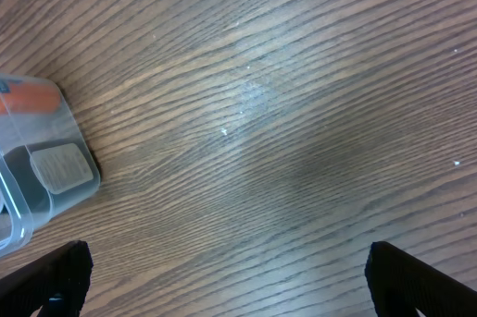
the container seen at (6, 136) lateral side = Left.
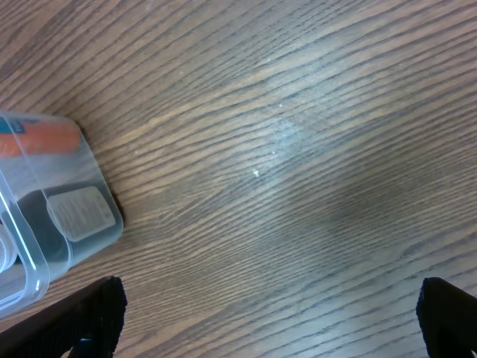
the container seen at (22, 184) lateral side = Left.
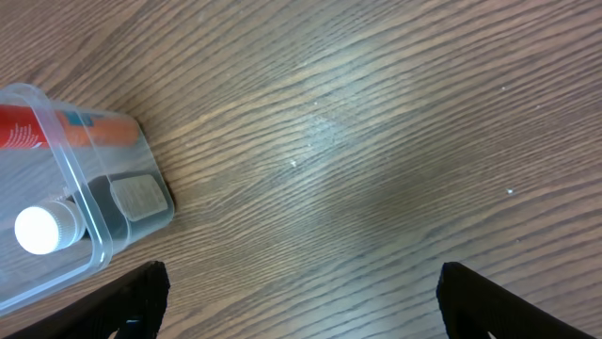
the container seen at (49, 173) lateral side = Left.
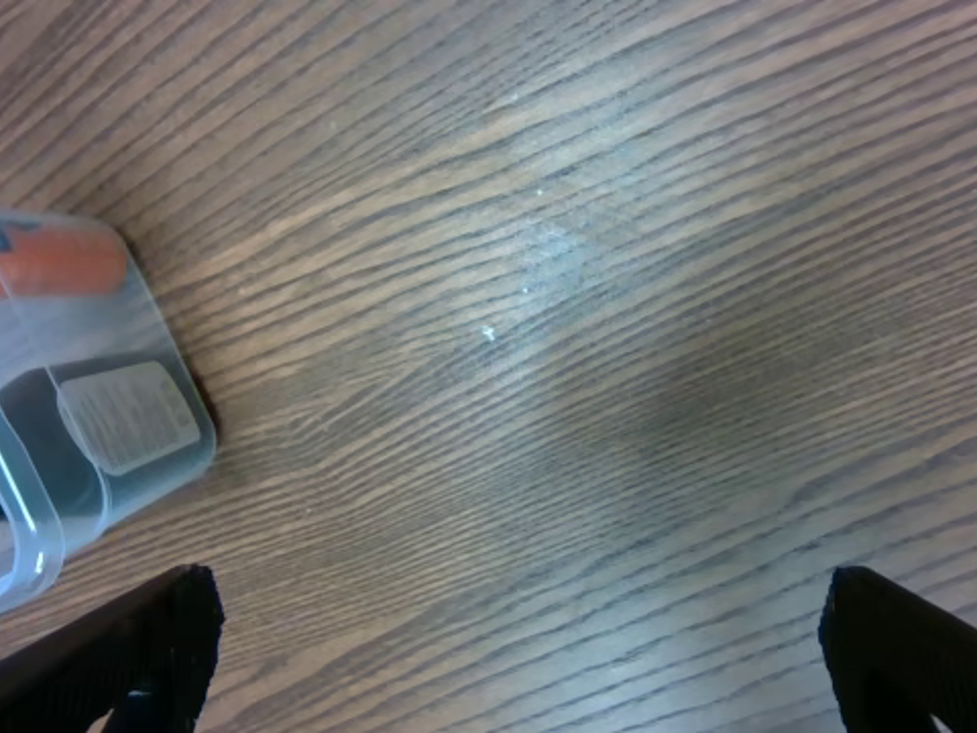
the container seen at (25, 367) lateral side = Left.
